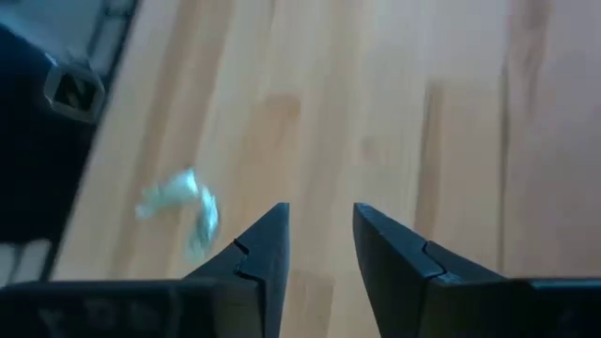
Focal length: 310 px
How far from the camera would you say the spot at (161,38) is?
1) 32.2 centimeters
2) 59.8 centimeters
1
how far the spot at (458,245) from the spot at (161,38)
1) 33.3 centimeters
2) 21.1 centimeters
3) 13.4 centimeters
1
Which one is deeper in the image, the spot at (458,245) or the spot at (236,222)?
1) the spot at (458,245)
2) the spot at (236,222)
2
